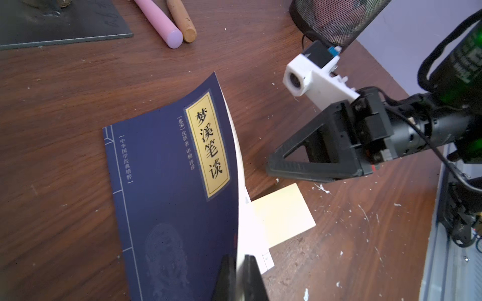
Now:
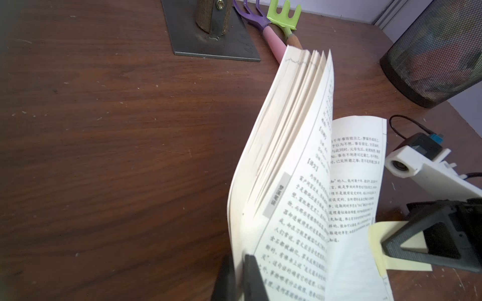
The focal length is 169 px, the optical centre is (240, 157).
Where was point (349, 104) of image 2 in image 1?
[255, 67]
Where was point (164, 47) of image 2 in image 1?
out of view
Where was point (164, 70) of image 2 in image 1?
out of view
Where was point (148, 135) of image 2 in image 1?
out of view
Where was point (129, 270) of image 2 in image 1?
out of view
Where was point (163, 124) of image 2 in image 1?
out of view
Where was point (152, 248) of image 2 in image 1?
out of view
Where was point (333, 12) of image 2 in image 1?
out of view
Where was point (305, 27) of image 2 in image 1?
out of view
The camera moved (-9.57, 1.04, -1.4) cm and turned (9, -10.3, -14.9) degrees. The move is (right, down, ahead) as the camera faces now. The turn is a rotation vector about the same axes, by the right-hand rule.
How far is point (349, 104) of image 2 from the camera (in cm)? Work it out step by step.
Match in image 1: (255, 67)
Lens distortion: small, but non-square pixels can throw off triangulation
Depth by eye ≈ 32.2 cm
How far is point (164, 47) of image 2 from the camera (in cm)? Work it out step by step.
Match in image 1: out of view, so can't triangulate
Depth by eye ≈ 24.1 cm
